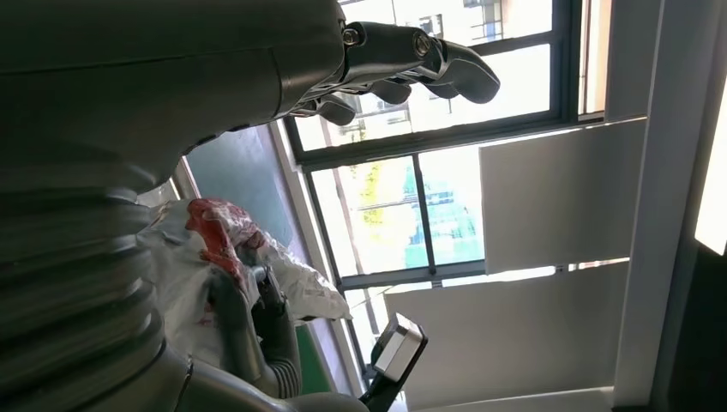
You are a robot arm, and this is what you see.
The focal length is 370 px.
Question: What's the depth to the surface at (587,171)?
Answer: roughly 2.4 m

